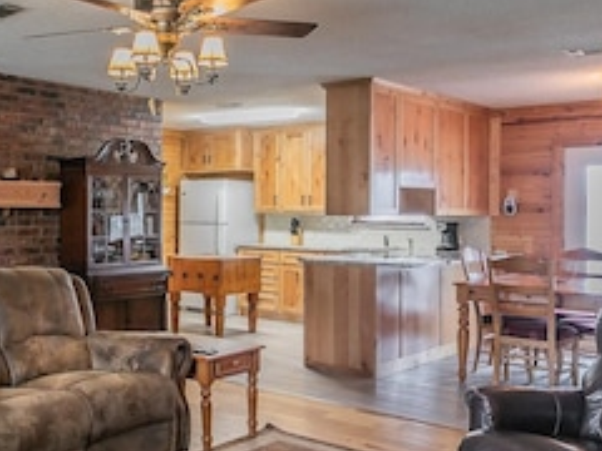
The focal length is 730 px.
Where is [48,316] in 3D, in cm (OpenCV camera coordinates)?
(-131, 49, 363)

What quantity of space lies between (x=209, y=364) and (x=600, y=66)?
142 inches

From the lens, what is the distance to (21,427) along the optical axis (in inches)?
109

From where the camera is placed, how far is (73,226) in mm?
5627

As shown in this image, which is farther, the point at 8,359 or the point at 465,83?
the point at 465,83

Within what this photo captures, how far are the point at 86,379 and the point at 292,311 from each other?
5.33 metres

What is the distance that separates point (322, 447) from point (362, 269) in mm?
2135

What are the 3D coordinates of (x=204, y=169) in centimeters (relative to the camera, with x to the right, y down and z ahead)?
(-123, -70, 905)

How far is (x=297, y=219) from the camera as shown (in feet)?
29.0

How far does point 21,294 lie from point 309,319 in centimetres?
304

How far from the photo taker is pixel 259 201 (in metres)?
8.77

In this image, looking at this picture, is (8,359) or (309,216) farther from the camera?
(309,216)

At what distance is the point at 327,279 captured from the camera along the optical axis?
6136 mm

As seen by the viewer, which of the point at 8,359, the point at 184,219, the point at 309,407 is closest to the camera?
the point at 8,359

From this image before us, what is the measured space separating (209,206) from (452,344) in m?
3.00

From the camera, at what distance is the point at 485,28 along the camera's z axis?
4.42 meters

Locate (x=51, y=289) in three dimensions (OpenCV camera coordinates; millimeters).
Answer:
(-1334, 349, 3732)

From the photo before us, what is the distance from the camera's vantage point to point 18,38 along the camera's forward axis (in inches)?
161

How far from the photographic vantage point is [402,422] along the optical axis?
472 centimetres

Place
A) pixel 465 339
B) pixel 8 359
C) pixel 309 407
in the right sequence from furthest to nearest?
pixel 465 339, pixel 309 407, pixel 8 359

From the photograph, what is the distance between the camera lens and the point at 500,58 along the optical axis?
5.32 meters

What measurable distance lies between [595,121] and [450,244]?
1633 millimetres

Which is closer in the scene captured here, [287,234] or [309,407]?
[309,407]
